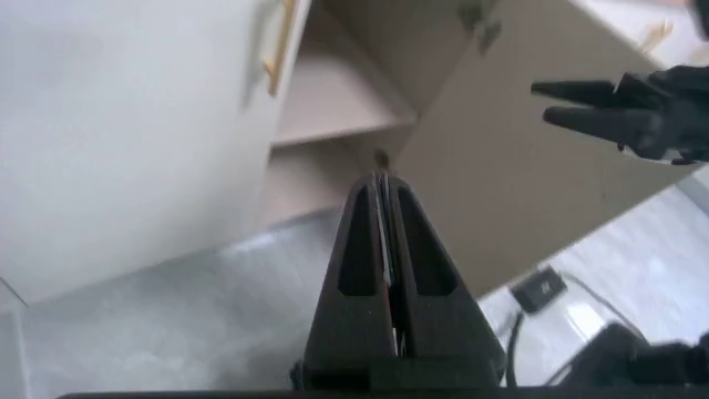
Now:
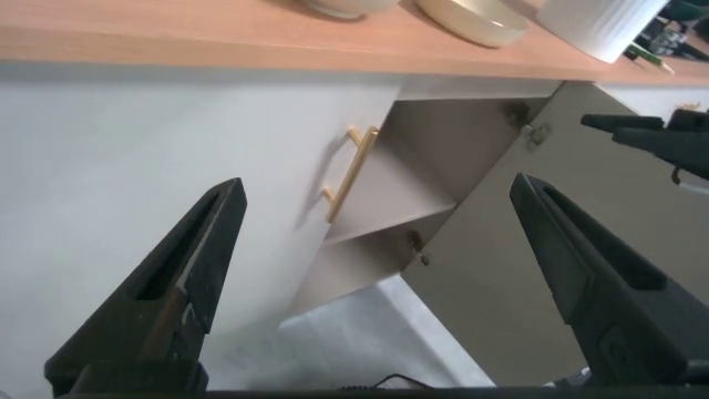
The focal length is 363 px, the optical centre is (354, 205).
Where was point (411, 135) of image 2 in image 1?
[376, 51]
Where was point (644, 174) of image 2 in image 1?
[584, 64]
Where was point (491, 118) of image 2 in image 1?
[448, 22]
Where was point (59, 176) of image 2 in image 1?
out of view
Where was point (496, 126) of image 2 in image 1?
[453, 31]
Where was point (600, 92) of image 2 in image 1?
out of view
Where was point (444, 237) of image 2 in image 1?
[408, 154]
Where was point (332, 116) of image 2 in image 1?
out of view
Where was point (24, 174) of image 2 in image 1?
out of view
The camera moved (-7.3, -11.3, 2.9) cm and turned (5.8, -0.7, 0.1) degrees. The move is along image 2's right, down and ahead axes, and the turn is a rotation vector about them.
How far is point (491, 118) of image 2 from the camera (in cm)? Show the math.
Match in image 1: (448, 22)
Lens distortion: small
Without the rotation = (448, 22) rotated by (-5.8, 0.7, -0.1) degrees = (448, 65)
Shift in y = 65 − 118 = -53 px
Pixels from centre = 65 − 205 = -140 px
Depth = (focal length × move down − pixels from centre × move ahead) / shift = (363 × (-11.3) − (-140) × 2.9) / (-53) = (-4101.9 − (-406)) / (-53) = -3695.9 / (-53) = 69.7 cm
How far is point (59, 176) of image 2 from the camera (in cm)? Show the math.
Match in image 1: out of view, so can't triangulate
Depth ≈ 24.3 cm
